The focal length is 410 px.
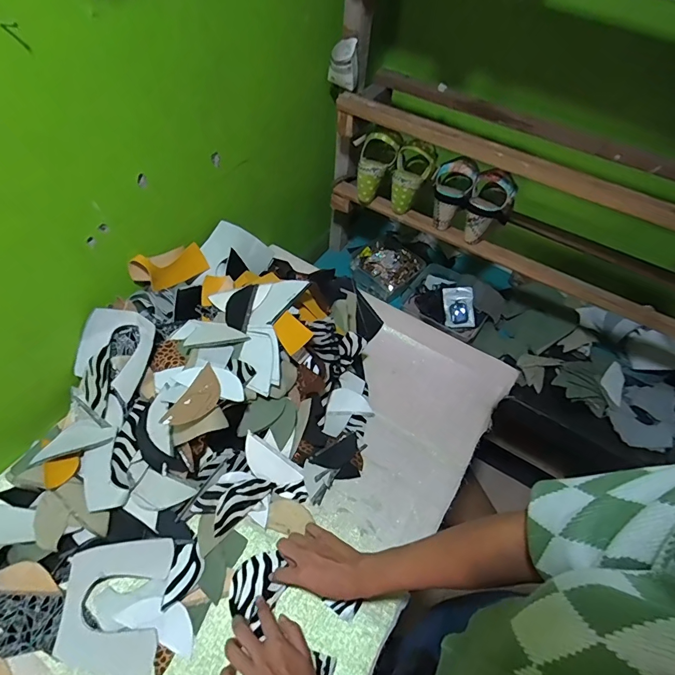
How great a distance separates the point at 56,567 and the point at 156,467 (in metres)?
0.170

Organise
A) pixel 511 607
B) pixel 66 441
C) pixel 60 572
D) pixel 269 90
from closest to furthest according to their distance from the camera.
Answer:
pixel 511 607
pixel 60 572
pixel 66 441
pixel 269 90

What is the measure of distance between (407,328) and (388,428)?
0.224m

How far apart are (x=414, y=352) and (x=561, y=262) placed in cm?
45.6

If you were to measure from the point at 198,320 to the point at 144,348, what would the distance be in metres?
0.094

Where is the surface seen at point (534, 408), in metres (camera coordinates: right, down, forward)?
(0.434, 0.156, 0.912)

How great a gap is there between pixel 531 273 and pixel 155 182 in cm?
71.6

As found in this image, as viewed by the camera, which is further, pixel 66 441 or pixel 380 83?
pixel 380 83

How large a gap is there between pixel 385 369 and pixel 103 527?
1.704 ft

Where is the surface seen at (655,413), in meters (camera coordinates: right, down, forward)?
(0.692, 0.166, 0.902)

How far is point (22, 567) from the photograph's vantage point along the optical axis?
1.797 ft

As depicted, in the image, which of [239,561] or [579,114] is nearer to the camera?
[239,561]

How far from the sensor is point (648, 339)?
37.98 inches

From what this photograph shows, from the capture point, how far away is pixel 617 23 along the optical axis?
64.8 centimetres

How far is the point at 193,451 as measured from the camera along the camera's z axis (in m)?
0.611

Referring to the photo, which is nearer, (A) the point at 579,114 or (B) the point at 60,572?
(B) the point at 60,572

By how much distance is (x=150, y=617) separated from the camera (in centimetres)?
53.0

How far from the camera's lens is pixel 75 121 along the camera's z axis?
0.482m

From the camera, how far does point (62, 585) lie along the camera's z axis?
0.550 m

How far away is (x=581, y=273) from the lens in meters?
0.978

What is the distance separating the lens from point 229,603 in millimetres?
559

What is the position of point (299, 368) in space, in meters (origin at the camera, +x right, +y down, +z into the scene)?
(-0.063, 0.052, 0.691)

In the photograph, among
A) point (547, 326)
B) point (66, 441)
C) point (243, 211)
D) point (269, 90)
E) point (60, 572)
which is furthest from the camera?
point (547, 326)
